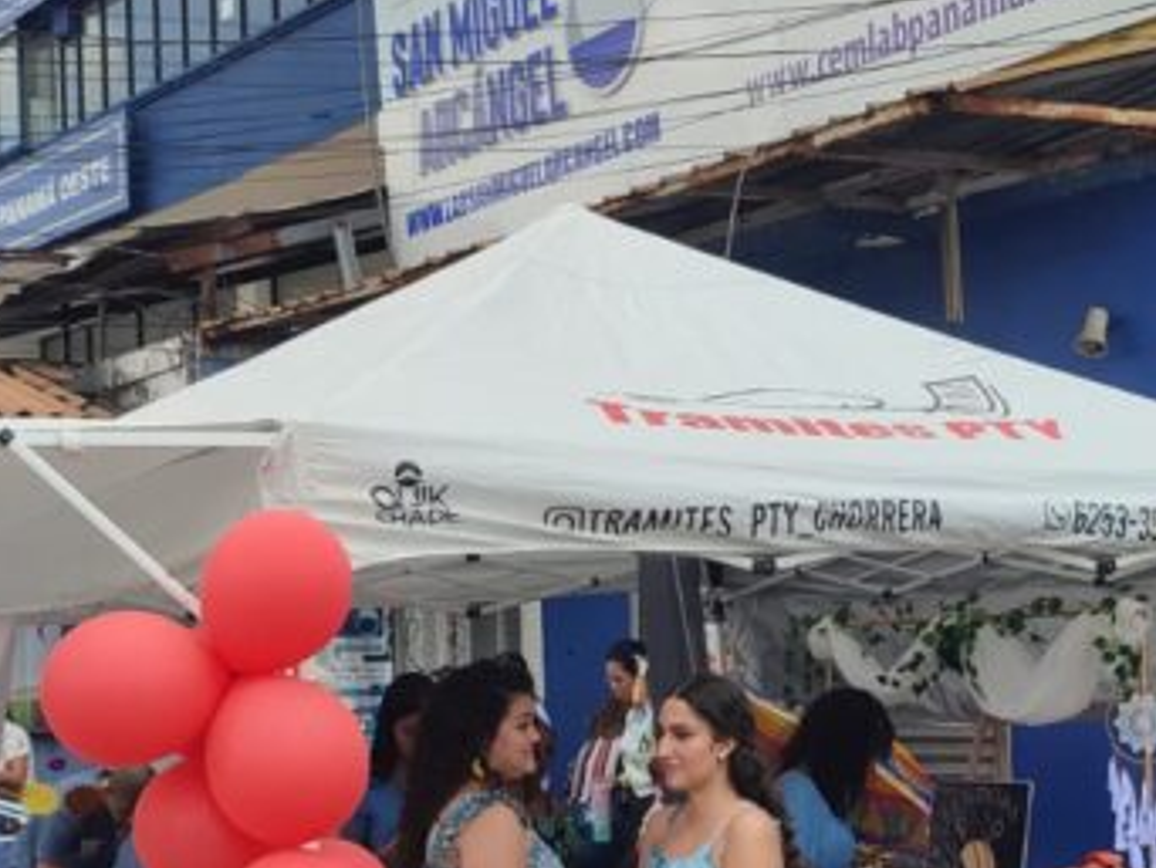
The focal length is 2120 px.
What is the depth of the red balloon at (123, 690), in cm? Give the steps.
Opposite edges: (39, 686), (227, 686)
Actual span ≈ 34.9 cm
Span in pixels = 227 − 39 = 188 px
Depth = focal length × actual span / span in pixels = 2120 × 34.9 / 188 = 393.6 cm
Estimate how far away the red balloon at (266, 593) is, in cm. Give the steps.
Opposite edges: (273, 508), (273, 677)
Actual span ≈ 31.6 cm
Span in pixels = 677 − 508 = 169 px
Depth = focal length × actual span / span in pixels = 2120 × 31.6 / 169 = 396.4 cm
